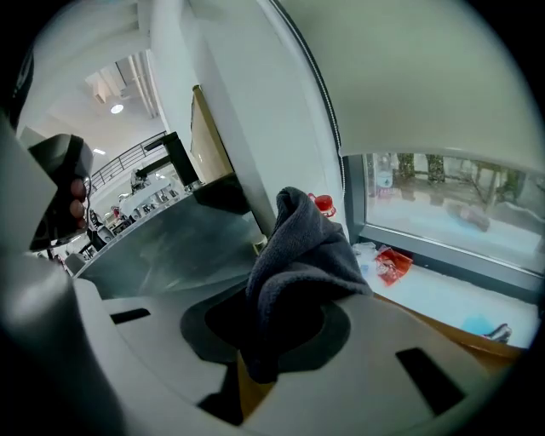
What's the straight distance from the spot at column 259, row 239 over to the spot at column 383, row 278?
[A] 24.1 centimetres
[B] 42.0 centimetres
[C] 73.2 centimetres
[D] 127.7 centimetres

B

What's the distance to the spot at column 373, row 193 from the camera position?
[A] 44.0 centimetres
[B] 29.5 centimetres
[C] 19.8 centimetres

A

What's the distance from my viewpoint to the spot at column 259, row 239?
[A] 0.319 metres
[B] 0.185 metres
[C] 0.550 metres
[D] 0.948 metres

B

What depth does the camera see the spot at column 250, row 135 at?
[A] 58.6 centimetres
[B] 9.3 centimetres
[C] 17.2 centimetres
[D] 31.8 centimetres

C

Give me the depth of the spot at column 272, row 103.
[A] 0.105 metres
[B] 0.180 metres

B

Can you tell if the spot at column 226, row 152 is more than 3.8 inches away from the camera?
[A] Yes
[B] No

A

